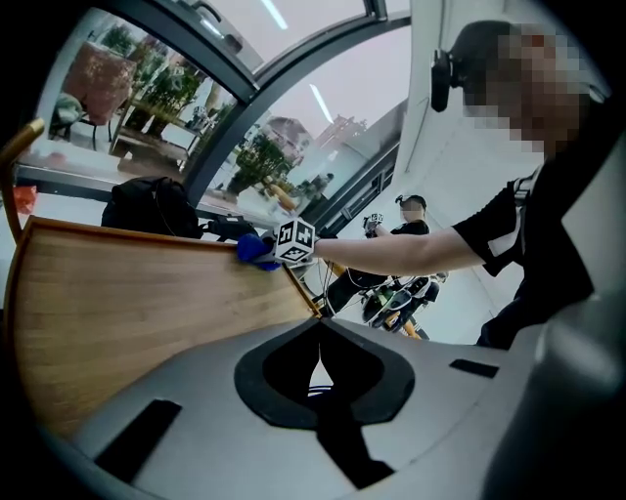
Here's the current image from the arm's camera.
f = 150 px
How much distance separates the camera from the surface at column 415, row 181?
[a] 1.05 meters
[b] 1.61 meters
[c] 2.46 meters
[d] 0.68 meters
[c]
Give an estimate of the distance between the surface at column 375, row 183 and the surface at column 358, row 166.
[a] 0.56 meters
[b] 1.00 meters
[c] 0.31 meters
[d] 0.18 meters
[a]
How far does the surface at column 358, row 166 lie from the point of view of this shot?
[a] 1.05 meters
[b] 1.70 meters
[b]
So how far is the surface at column 237, row 221 from the surface at column 415, row 181?
[a] 4.84 meters
[b] 3.15 meters
[b]
Where along the depth axis is the surface at column 229, row 143, counting from the camera?
[a] 0.49 meters
[b] 2.16 meters
[c] 1.03 meters
[d] 0.23 meters
[a]
Guess how far the surface at column 375, row 183 is from the lens.
[a] 3.17 meters
[b] 2.11 meters
[b]
how much deeper in the frame is the surface at column 428, row 179 than the surface at column 237, row 221
[a] 1.51 meters
[b] 0.98 meters
[a]
Not the pixel distance, the real one: how far is the surface at column 428, row 179 from the surface at column 432, row 214?
[a] 1.83 meters
[b] 1.00 meters
[c] 6.20 meters
[d] 3.37 meters
[b]
